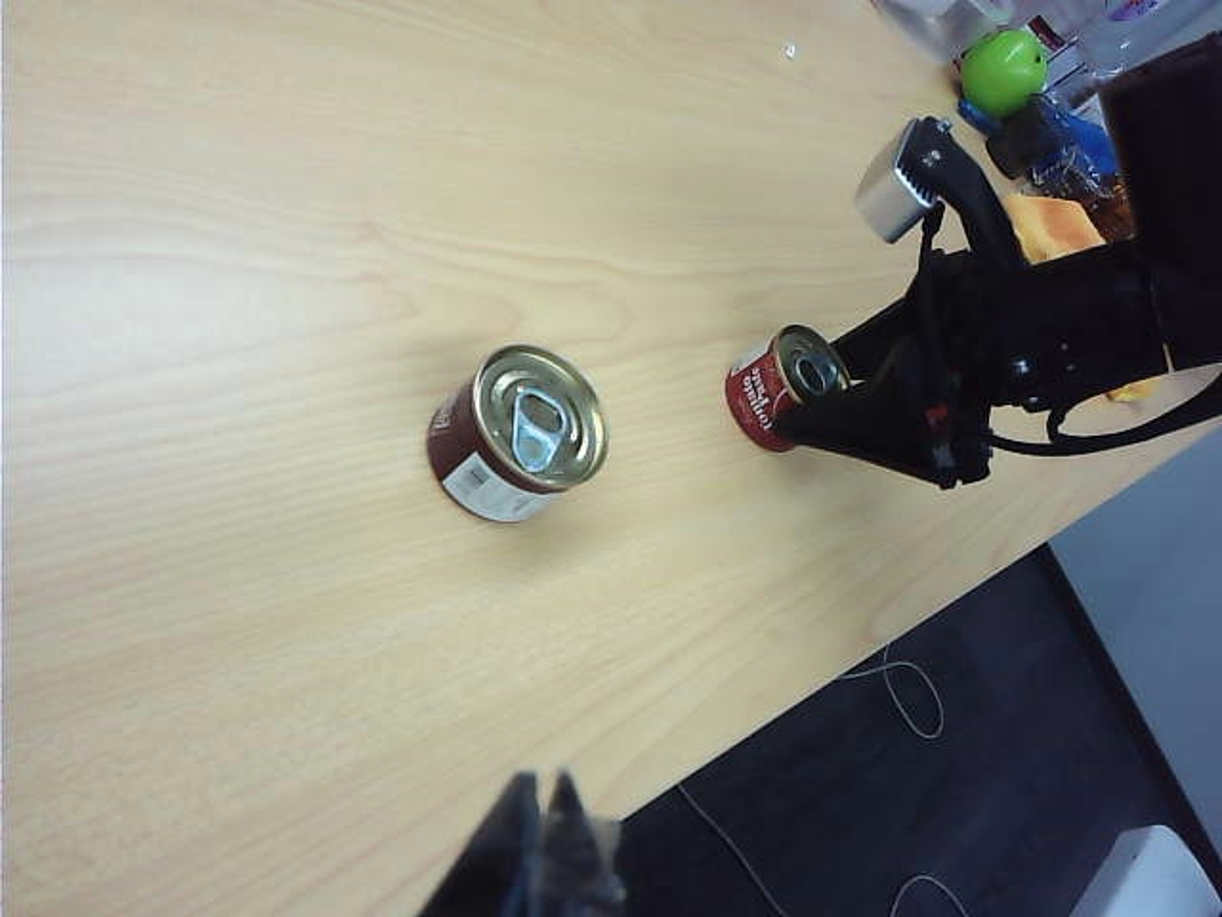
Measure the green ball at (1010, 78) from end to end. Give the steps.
Actual span ≈ 7.8 cm
Edge pixels: (978, 43), (1028, 99)
Apparent span = √((1028 − 978)² + (99 − 43)²) = 75 px
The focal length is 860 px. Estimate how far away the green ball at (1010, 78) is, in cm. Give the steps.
Distance from the camera = focal length × actual span / apparent span = 860 × 7.8 / 75 = 89.4 cm
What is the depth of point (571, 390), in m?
0.307
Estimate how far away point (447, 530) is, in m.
0.300
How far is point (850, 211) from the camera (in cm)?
62.9
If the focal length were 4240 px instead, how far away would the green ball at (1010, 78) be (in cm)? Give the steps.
Distance from the camera = focal length × actual span / apparent span = 4240 × 7.8 / 75 = 441.0 cm
